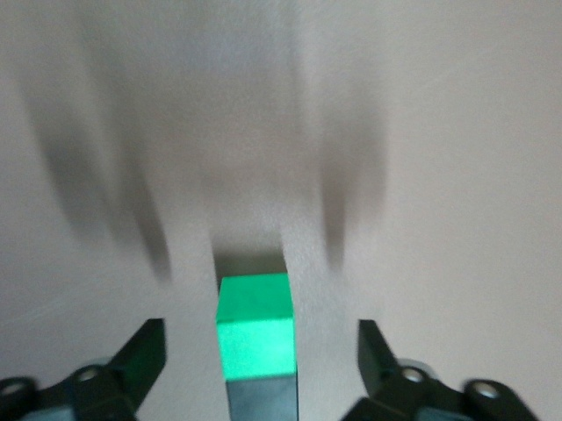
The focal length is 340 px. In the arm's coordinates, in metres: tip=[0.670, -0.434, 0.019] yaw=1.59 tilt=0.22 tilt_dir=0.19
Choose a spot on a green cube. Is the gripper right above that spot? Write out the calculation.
Green cube: pixel (254, 335)
Going straight down, the gripper lands at: (262, 342)
Offset right in the picture ≈ -0.003 m
Offset up in the picture ≈ 0.017 m
Picture right, in the arm's axes = (cos(yaw), sin(yaw)) = (cos(1.59), sin(1.59)) = (-0.019, 1.000)
Picture up, in the arm's axes = (-sin(yaw), cos(yaw)) = (-1.000, -0.019)
Move = offset right × picture right + offset up × picture up = -0.003 × (-0.019, 1.000) + 0.017 × (-1.000, -0.019) = (-0.017, -0.003) m
New position = tip + move = (0.670, -0.434) + (-0.017, -0.003) = (0.653, -0.437) m
Length of the move = √((-0.017)² + (-0.003)²) = 0.017 m
Lined up (within 0.02 m)? 0.017 < 0.02, so yes
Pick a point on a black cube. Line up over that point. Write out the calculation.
Black cube: pixel (261, 398)
Going straight down, the gripper lands at: (262, 342)
Offset right in the picture ≈ -0.001 m
Offset up in the picture ≈ -0.023 m
Picture right, in the arm's axes = (cos(yaw), sin(yaw)) = (cos(1.59), sin(1.59)) = (-0.019, 1.000)
Picture up, in the arm's axes = (-sin(yaw), cos(yaw)) = (-1.000, -0.019)
Move = offset right × picture right + offset up × picture up = -0.001 × (-0.019, 1.000) + (-0.023) × (-1.000, -0.019) = (0.023, -0.001) m
New position = tip + move = (0.670, -0.434) + (0.023, -0.001) = (0.693, -0.435) m
Length of the move = √(0.023² + (-0.001)²) = 0.023 m
Lined up before moving (within 0.02 m)? 0.023 ≥ 0.02, so no
